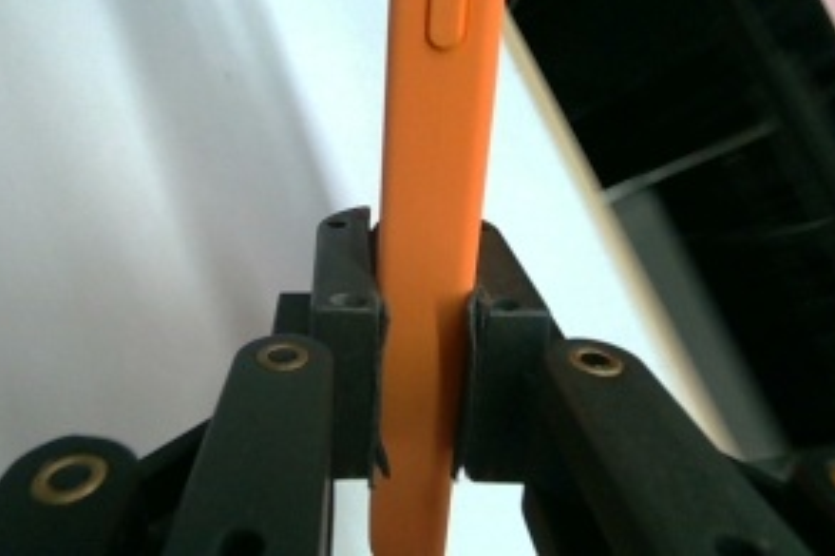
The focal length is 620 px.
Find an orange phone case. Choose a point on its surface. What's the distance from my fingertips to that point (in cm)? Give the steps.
Where the fingertips would meet: pixel (390, 249), depth ≈ 11.2 cm
Orange phone case: pixel (443, 158), depth ≈ 7.3 cm
Ahead = object depth - fingertip depth = 7.3 - 11.2 = -3.9 cm
Right of the fingertips ≈ 0.3 cm
Down from the fingertips ≈ -1.3 cm
Distance = sqrt(ahead^2 + right^2 + down^2) = sqrt((-3.9)^2 + 0.3^2 + (-1.3)^2) = 4.1 cm
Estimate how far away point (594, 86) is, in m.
1.16
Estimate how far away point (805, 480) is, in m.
0.05
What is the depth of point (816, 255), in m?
0.94
